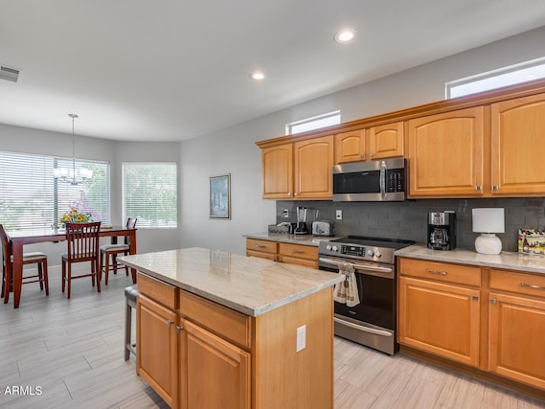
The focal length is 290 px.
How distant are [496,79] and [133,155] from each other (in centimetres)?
627

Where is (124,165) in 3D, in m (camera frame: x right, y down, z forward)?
(-3.18, -0.85, 6.30)

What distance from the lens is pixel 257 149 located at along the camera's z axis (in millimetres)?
4603

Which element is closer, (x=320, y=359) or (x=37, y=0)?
(x=320, y=359)

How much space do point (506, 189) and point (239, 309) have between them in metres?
2.19

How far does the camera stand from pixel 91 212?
591 centimetres

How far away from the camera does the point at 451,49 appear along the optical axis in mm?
2535

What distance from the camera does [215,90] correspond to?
3549 millimetres

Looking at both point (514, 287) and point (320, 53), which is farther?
point (320, 53)

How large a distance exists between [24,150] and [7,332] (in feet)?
11.6

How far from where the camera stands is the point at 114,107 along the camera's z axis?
4.13 meters

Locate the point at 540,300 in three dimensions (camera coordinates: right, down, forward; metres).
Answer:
(1.73, 0.62, 1.80)

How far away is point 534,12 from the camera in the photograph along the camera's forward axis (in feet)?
6.70

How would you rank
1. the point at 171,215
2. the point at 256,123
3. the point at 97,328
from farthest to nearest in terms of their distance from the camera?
the point at 171,215
the point at 256,123
the point at 97,328

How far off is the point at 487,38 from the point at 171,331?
3285 mm

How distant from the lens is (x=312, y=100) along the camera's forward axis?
3.82 metres

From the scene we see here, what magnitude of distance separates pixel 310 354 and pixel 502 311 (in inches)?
59.1

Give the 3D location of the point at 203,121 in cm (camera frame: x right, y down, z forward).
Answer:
(-115, -140, 486)

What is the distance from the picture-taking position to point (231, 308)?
50.1 inches

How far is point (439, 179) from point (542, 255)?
928 millimetres

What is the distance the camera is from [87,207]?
5866 millimetres

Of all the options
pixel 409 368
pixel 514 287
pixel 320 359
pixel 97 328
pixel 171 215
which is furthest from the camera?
pixel 171 215

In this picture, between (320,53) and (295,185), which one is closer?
(320,53)
